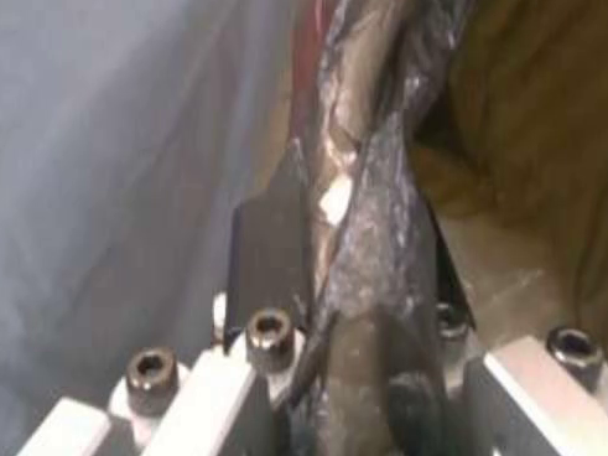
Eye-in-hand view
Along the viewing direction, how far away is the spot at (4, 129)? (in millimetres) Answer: 366 mm
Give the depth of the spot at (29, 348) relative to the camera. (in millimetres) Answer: 306 mm
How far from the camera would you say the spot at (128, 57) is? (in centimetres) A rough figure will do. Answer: 40 cm
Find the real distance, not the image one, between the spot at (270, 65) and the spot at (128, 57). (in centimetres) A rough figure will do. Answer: 24 cm
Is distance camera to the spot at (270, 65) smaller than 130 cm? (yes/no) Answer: yes
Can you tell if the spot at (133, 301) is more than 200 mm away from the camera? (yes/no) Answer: yes
